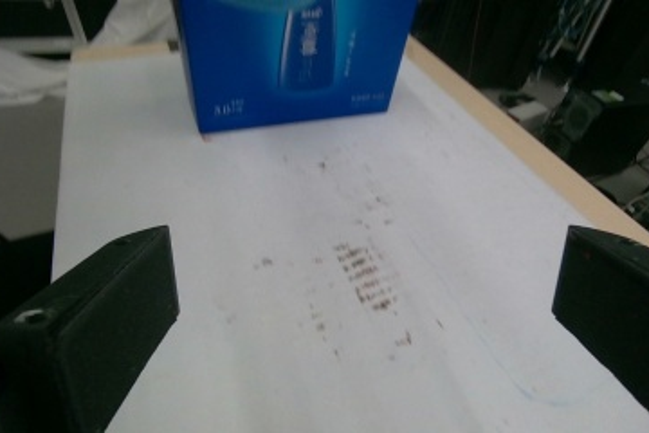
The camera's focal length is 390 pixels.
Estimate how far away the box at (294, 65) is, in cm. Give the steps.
Real span ≈ 24.3 cm
Edges: (186, 65), (397, 65)
Span in the image = 397 - 186 = 211 px
Distance from the camera = focal length × real span / span in the image = 390 × 24.3 / 211 = 44.9 cm
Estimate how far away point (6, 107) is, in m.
1.548
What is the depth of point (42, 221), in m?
1.187
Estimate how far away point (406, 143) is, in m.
0.482
